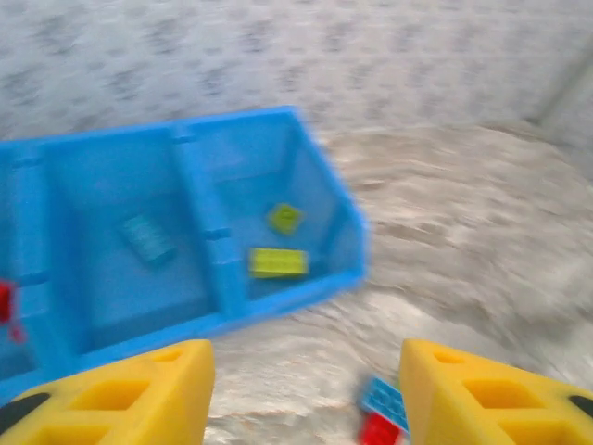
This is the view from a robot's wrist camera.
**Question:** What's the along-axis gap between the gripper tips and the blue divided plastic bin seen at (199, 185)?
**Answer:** 28.7 centimetres

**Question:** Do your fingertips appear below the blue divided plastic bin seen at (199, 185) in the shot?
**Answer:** Yes

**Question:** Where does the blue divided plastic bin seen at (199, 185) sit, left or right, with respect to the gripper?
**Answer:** Left

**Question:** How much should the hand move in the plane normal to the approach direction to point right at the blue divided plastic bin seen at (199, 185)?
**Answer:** Left by 11.0 centimetres, down by 5.6 centimetres

